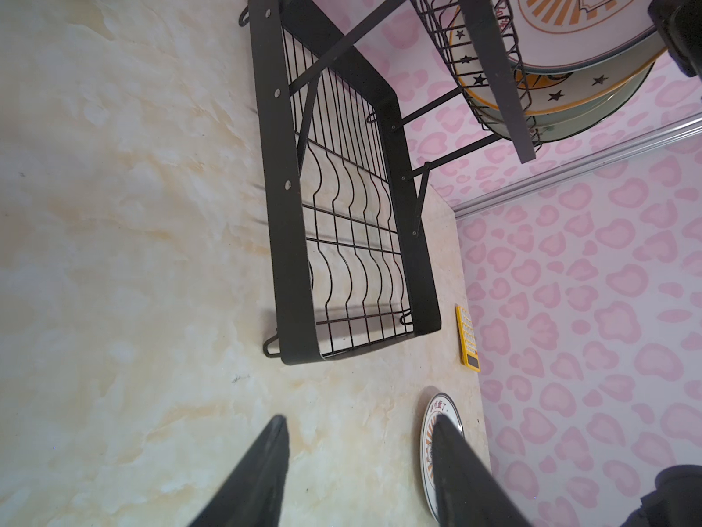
Q: Estimate the true distance between the spot at pixel (533, 435) and the spot at pixel (301, 141). A rough figure will do.
A: ~32 inches
Q: Estimate the true distance between the spot at pixel (499, 158) and the spot at pixel (557, 153). A rough figure will do.
A: ~6 inches
Q: Estimate the true distance between the spot at pixel (397, 173) and the spot at pixel (651, 219). A rough figure will do.
A: ~25 inches
